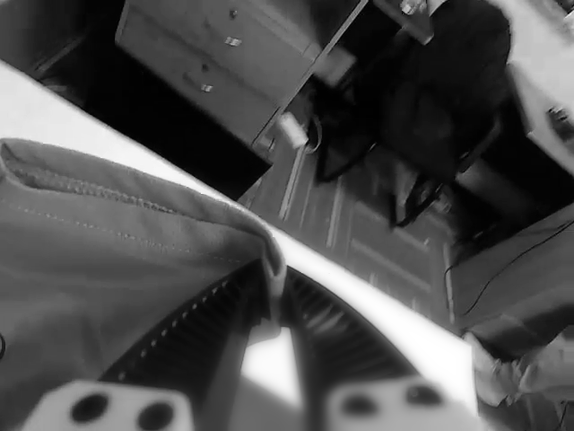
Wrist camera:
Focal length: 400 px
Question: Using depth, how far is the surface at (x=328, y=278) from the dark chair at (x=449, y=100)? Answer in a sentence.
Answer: As the crow flies, the surface at (x=328, y=278) to the dark chair at (x=449, y=100) is 1.52 m.

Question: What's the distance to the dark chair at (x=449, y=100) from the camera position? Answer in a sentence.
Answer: The dark chair at (x=449, y=100) has a depth from the camera of 1.79 m.

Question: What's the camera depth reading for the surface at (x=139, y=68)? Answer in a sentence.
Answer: The estimated depth of the surface at (x=139, y=68) from the camera is 1.10 m.

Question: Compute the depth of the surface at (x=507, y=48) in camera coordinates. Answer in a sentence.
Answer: Along the camera's viewing axis, the surface at (x=507, y=48) is 1.68 m out.

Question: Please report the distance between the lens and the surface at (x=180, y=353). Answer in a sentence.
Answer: From where the picture was taken, the surface at (x=180, y=353) is about 0.09 m away.

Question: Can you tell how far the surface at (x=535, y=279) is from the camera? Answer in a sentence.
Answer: The depth of the surface at (x=535, y=279) is 1.59 m.

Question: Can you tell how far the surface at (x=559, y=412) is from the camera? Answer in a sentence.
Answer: From where the picture was taken, the surface at (x=559, y=412) is about 1.79 m away.

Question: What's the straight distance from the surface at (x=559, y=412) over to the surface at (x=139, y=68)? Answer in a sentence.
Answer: The surface at (x=559, y=412) and the surface at (x=139, y=68) sit about 2.16 m from each other.

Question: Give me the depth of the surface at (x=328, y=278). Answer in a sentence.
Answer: The surface at (x=328, y=278) is at a depth of 0.53 m.

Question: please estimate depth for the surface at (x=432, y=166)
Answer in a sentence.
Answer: The range from the camera to the surface at (x=432, y=166) is 1.61 m.

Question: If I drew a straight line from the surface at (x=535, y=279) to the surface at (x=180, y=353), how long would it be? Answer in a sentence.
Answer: The actual distance between the surface at (x=535, y=279) and the surface at (x=180, y=353) is close to 1.79 m.

